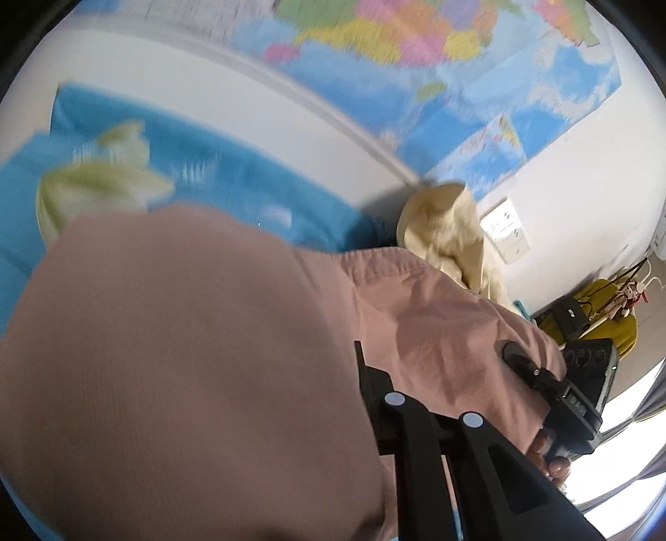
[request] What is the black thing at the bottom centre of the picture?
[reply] A gripper's jaws
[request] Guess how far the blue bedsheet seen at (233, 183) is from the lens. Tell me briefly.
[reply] It's 11.1 inches away.
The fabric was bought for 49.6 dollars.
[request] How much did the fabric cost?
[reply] The fabric cost 49.6 dollars.
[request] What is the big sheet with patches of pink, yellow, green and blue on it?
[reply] It is a map hanging on the wall.
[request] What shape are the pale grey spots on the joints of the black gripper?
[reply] They are round.
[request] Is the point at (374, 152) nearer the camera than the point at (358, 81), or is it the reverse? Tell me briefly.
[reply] It looks like the point at (358, 81) is nearer.
